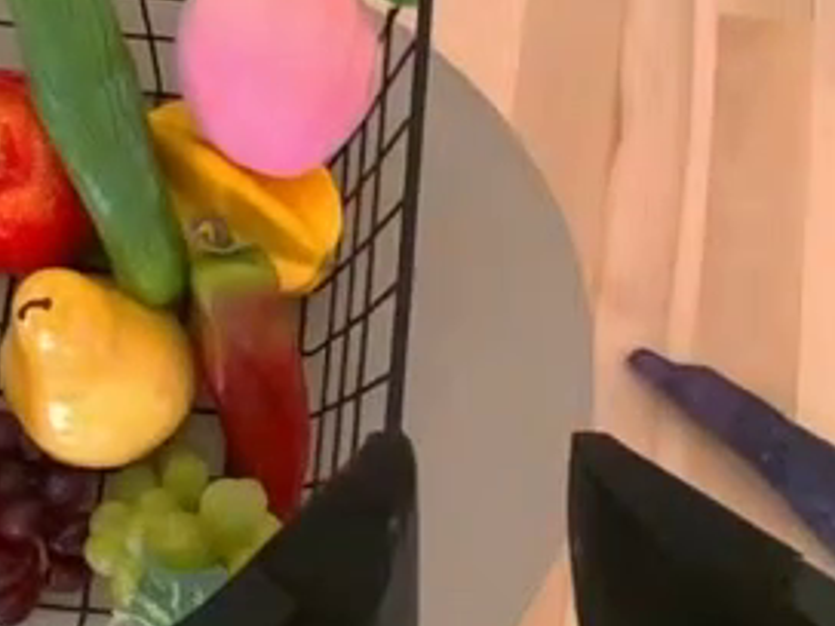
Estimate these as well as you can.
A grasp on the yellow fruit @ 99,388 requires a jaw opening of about 0.072 meters.
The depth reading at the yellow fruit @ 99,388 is 0.358 meters.
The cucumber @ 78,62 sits 0.338 meters from the camera.
